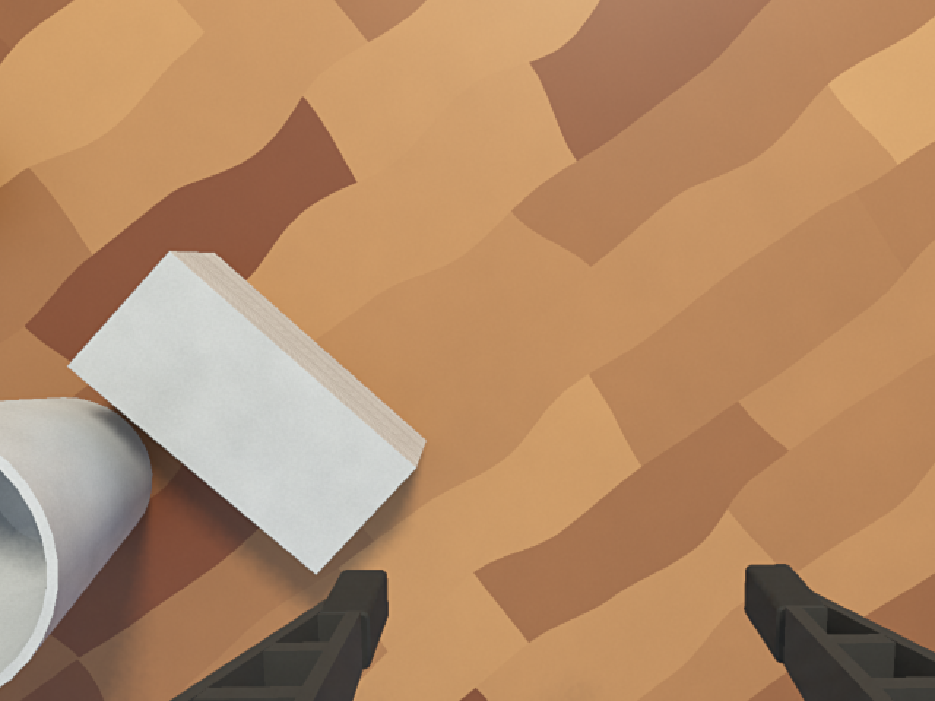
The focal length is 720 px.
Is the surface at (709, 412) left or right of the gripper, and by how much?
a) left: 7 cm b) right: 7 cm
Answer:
b)
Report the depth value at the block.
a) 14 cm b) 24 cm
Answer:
b)
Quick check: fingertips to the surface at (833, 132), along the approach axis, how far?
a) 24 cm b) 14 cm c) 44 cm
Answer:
b)
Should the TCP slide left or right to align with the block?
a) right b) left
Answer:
b)
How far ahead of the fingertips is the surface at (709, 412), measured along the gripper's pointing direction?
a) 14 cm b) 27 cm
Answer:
a)
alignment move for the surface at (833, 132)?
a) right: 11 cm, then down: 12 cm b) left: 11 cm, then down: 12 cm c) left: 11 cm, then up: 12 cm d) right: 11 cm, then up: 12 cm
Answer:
d)
